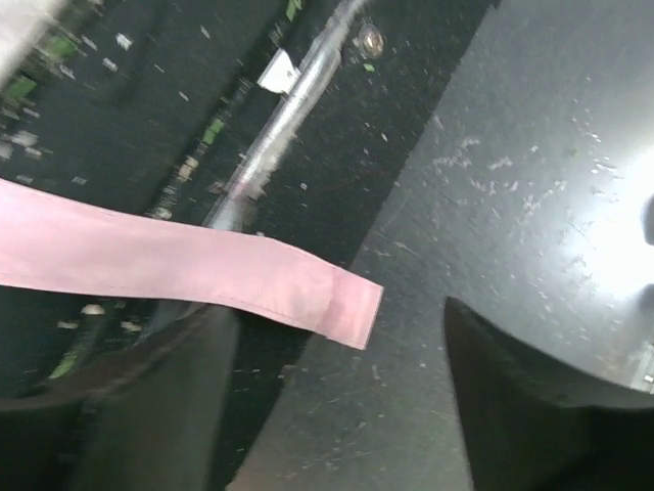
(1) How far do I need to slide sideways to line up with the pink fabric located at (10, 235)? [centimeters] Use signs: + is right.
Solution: -8.8
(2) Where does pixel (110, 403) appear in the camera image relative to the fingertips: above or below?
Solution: below
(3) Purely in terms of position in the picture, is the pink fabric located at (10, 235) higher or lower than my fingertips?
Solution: higher
